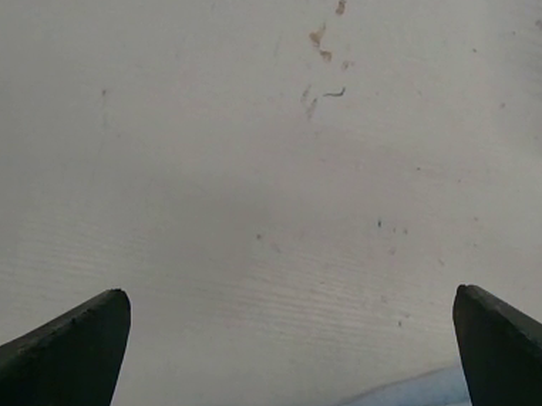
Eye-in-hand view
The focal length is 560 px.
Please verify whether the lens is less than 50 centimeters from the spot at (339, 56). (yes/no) Yes
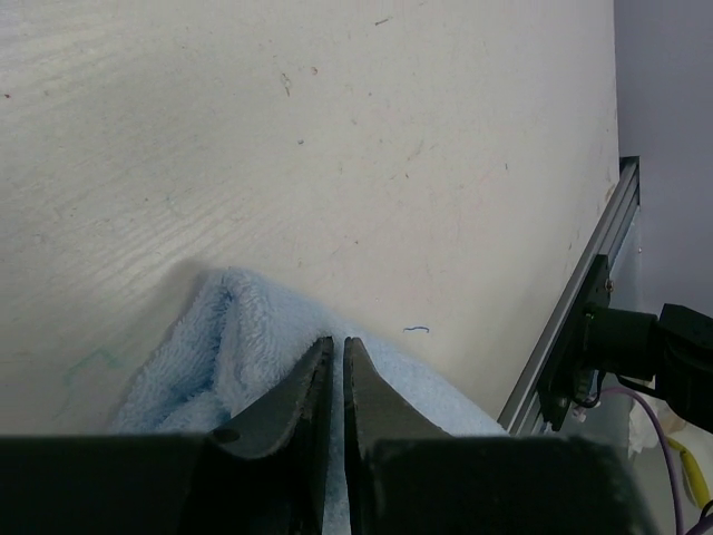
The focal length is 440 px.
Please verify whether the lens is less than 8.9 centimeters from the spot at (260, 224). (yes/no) No
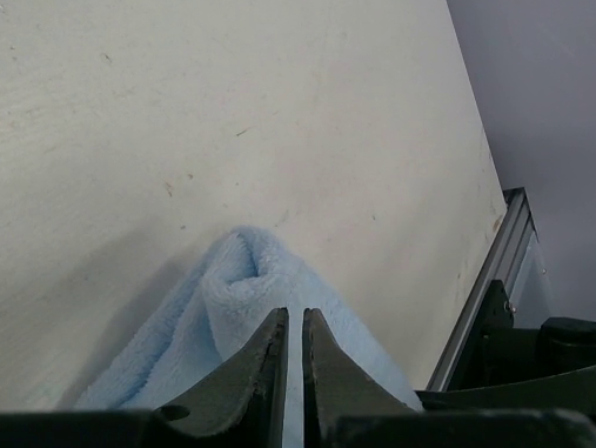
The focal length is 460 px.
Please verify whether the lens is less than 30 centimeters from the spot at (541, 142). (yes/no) No
